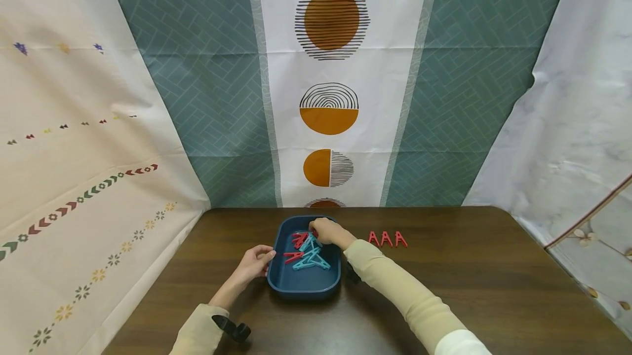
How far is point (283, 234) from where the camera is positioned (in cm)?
65.6

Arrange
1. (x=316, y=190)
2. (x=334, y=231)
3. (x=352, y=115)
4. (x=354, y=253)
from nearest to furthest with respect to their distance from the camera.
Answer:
(x=354, y=253)
(x=334, y=231)
(x=352, y=115)
(x=316, y=190)

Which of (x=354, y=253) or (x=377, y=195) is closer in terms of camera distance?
(x=354, y=253)

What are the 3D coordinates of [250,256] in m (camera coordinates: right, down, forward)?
(-0.153, 0.194, 0.523)

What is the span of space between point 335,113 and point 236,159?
30.9 cm

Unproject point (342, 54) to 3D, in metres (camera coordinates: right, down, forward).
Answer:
(0.052, -0.312, 0.528)

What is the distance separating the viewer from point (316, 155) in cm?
67.4

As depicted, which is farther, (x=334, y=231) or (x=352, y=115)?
(x=352, y=115)

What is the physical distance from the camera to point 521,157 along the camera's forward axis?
64.4cm

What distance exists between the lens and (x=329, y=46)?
50.9 cm

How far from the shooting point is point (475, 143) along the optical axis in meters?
0.634

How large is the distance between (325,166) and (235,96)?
31.2 cm

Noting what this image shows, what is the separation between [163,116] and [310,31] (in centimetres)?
39.8

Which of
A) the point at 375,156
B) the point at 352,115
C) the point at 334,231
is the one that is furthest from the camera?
the point at 375,156

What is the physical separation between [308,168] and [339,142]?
129mm

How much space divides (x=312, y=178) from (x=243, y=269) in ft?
1.137

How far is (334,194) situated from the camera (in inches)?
30.01

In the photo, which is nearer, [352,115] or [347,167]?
[352,115]

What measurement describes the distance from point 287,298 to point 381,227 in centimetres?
35.3

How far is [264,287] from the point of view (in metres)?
0.554

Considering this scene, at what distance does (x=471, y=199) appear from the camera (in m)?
0.733

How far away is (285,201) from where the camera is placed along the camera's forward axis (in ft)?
2.594

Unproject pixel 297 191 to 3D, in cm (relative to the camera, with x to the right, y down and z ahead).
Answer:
(-7.1, 4.9, 76.0)
